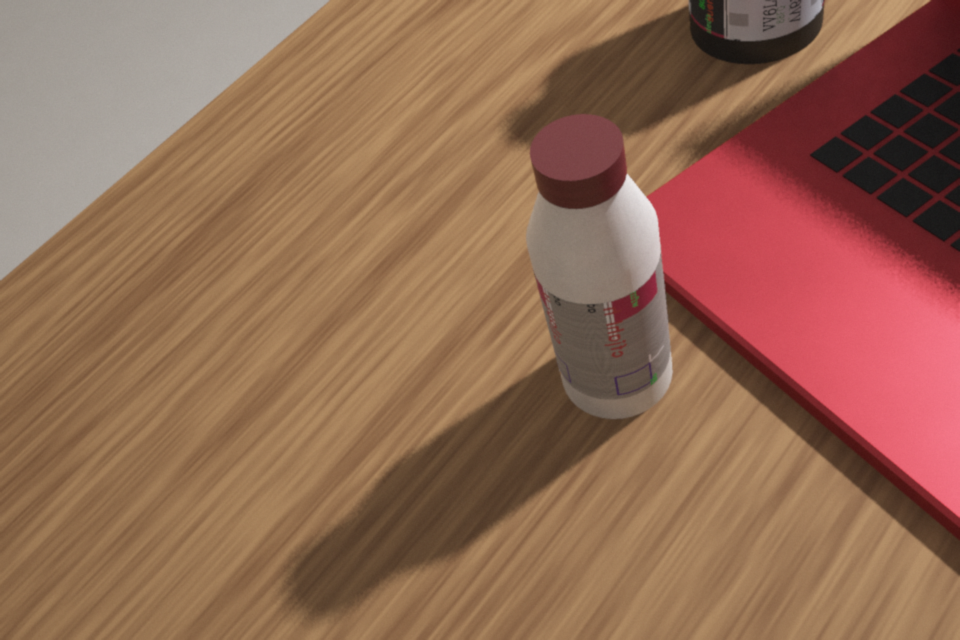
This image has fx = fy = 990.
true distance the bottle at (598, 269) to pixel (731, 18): 22.8 centimetres
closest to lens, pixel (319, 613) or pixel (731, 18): pixel (319, 613)
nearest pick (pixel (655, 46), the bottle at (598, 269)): the bottle at (598, 269)
